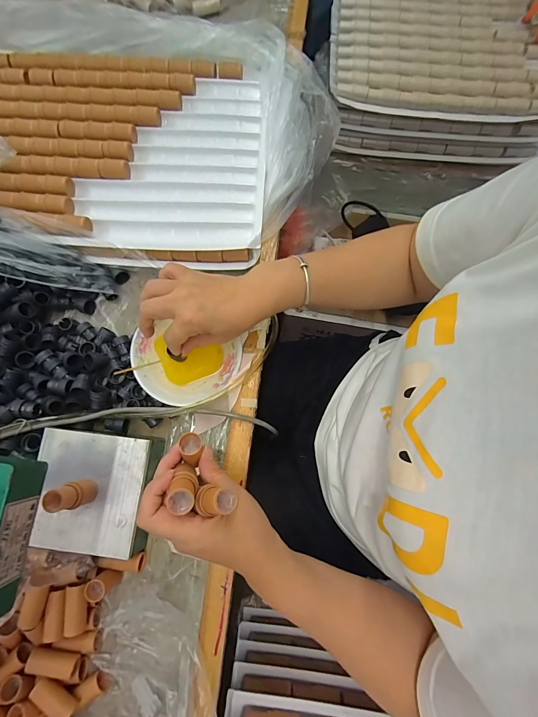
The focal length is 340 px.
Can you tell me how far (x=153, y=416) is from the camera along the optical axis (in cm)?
39.6

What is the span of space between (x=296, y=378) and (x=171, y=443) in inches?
7.92

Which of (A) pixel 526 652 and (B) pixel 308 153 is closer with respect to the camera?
(A) pixel 526 652

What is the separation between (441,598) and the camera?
205 mm

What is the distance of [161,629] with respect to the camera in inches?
14.47

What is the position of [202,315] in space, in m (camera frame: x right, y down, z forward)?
(-0.066, -0.042, 0.329)

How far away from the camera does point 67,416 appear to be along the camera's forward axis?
0.389 meters

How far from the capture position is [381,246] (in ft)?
1.219

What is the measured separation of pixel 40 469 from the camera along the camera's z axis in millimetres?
217

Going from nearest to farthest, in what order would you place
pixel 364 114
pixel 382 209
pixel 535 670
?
pixel 535 670, pixel 364 114, pixel 382 209

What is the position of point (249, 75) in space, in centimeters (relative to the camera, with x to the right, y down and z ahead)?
(-3.0, -42.7, 51.5)

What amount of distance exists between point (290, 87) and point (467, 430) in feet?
1.616

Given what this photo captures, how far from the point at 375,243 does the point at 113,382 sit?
34.8 cm

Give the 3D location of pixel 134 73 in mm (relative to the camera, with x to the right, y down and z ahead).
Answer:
(-193, -404, 480)

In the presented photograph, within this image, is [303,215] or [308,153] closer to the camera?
[308,153]

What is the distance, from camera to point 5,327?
1.303 ft

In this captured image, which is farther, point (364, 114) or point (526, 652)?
point (364, 114)

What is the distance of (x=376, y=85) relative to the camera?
0.627 meters

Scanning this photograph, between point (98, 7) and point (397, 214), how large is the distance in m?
0.729

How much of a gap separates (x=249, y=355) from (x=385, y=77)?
0.603m

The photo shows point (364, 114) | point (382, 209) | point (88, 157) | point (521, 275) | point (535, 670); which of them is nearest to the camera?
point (535, 670)

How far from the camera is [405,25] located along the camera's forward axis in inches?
25.97

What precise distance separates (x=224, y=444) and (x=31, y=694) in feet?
0.981
